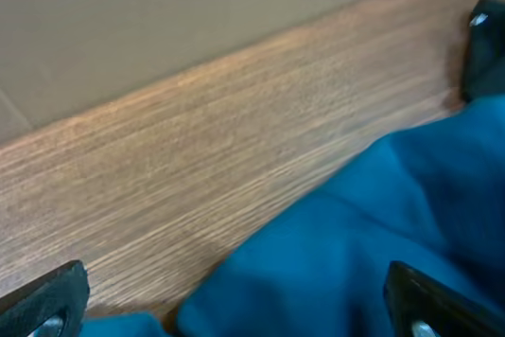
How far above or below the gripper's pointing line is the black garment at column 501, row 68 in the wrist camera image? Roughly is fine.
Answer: Up 4 cm
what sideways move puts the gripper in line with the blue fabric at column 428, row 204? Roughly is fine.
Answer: Right 10 cm
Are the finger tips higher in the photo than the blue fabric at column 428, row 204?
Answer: No
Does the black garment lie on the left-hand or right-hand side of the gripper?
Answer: Right
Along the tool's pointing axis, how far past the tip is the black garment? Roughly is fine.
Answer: 15 cm
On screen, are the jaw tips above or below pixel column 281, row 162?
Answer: Below
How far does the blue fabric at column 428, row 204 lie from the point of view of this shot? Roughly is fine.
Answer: 16 cm
